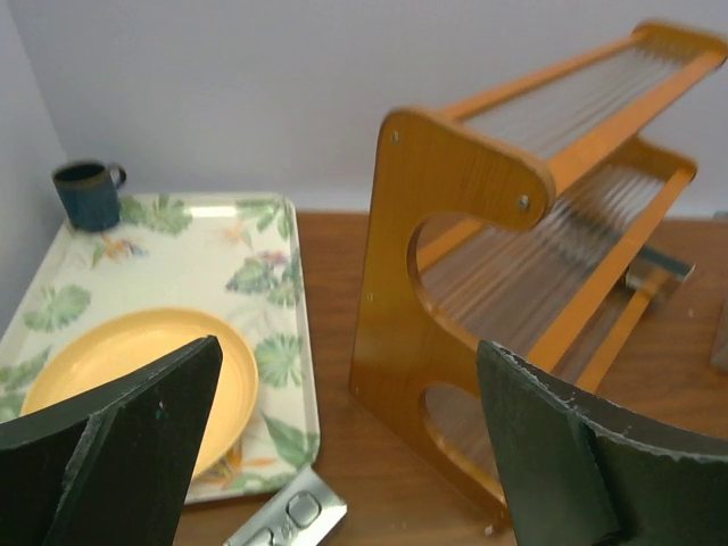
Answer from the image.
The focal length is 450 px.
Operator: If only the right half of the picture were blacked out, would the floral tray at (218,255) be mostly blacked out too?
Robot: no
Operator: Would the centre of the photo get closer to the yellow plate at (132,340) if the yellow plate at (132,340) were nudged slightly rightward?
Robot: yes
